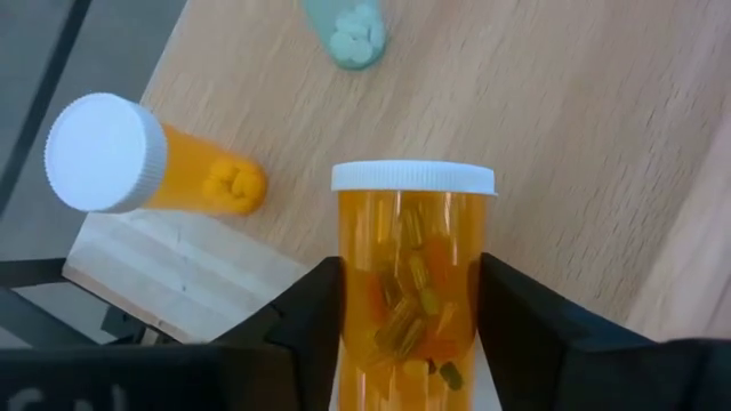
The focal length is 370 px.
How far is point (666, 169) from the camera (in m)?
0.114
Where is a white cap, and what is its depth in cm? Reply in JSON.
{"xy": [105, 144], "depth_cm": 8.0}
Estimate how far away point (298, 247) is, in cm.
13.2
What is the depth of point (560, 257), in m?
0.118
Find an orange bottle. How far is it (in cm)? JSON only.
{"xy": [128, 164], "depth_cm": 7.9}
